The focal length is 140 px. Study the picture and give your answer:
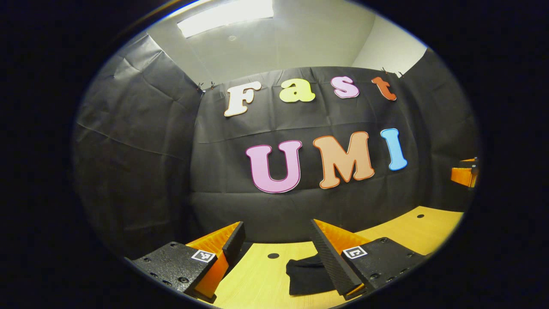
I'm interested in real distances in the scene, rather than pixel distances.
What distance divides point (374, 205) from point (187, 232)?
1.073 m

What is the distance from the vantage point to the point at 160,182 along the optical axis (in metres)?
0.477

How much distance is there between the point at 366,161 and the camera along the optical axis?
1.924 ft

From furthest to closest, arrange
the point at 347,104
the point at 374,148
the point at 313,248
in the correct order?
the point at 347,104 > the point at 374,148 > the point at 313,248

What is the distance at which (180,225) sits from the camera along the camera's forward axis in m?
0.526

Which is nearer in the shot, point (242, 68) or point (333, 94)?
point (333, 94)

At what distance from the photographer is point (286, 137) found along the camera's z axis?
0.719m

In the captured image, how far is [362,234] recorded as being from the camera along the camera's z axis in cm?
49.3

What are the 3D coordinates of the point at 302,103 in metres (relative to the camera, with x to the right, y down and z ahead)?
(0.168, -0.366, 0.760)

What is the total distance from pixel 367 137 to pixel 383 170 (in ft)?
0.729

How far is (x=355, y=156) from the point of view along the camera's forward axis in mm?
606

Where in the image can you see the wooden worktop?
[257,283]

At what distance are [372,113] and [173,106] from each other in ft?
3.996

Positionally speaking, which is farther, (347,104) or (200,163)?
(200,163)

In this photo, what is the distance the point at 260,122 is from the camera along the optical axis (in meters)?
0.784

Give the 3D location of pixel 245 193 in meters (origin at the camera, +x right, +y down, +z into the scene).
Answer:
(-0.153, 0.222, 0.677)

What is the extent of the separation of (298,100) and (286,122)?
0.200 meters

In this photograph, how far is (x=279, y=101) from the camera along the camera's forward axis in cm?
79.8
